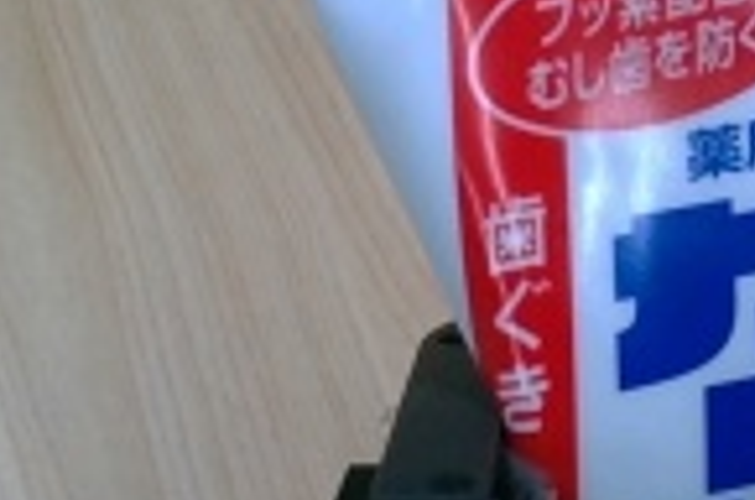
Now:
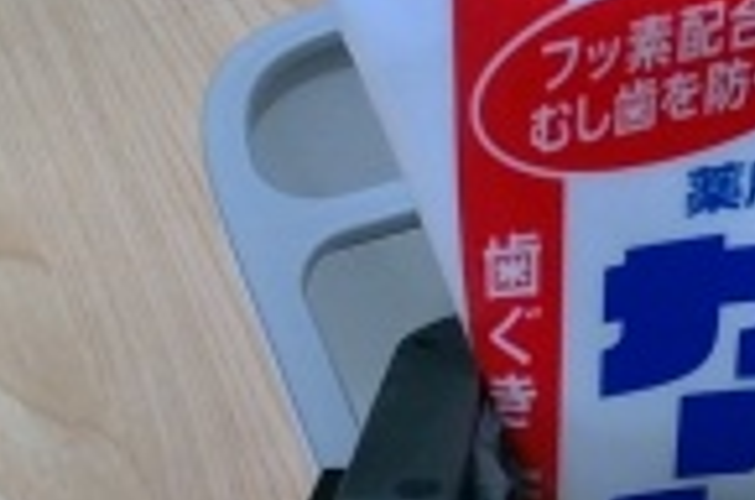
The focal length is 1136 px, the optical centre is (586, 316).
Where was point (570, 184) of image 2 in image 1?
moved
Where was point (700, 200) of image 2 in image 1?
moved
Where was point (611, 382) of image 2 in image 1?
moved
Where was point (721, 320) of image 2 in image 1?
moved
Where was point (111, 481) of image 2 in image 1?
out of view
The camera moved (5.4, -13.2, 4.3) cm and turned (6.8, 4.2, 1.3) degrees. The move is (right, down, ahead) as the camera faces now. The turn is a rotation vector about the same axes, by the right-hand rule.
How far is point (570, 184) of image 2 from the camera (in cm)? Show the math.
Match in image 1: it moved, so can't triangulate
Estimated depth ≈ 6.8 cm
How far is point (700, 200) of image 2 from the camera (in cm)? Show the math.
Match in image 1: it moved, so can't triangulate
Estimated depth ≈ 7.0 cm
